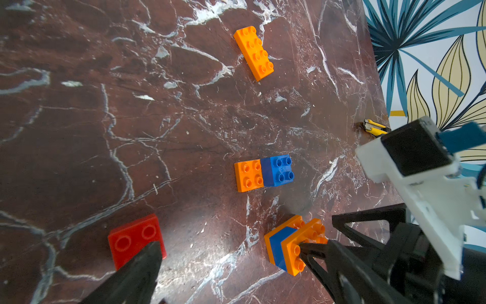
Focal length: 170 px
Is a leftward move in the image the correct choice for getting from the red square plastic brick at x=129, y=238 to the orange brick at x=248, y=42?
no

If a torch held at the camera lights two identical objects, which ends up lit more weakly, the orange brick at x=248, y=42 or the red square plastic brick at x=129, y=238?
the orange brick

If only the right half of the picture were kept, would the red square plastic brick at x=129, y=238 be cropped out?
yes

